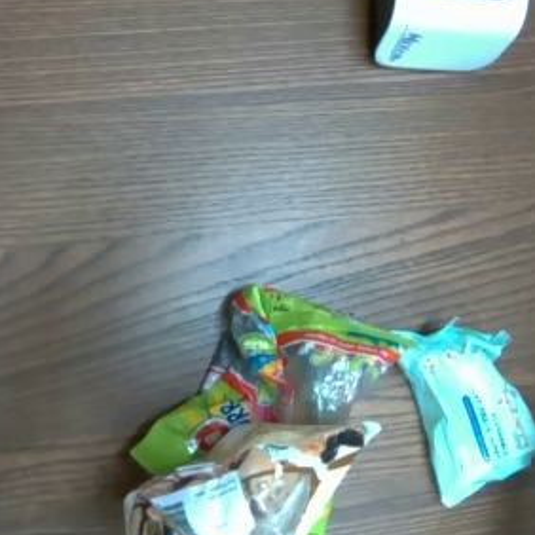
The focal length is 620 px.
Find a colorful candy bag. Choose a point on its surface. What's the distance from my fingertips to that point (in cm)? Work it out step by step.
Where the fingertips would meet: at (284, 510), depth ≈ 9.5 cm
Colorful candy bag: at (484, 439), depth ≈ 39.4 cm
Forward = object depth - fingertip depth = 39.4 - 9.5 = 29.9 cm
Right of the fingertips ≈ 12.5 cm
Down from the fingertips ≈ 6.0 cm
Distance = sqrt(forward^2 + right^2 + down^2) = sqrt(29.9^2 + 12.5^2 + 6.0^2) = 33.0 cm
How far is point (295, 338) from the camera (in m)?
0.379
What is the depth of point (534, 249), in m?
0.453
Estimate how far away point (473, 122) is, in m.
0.449
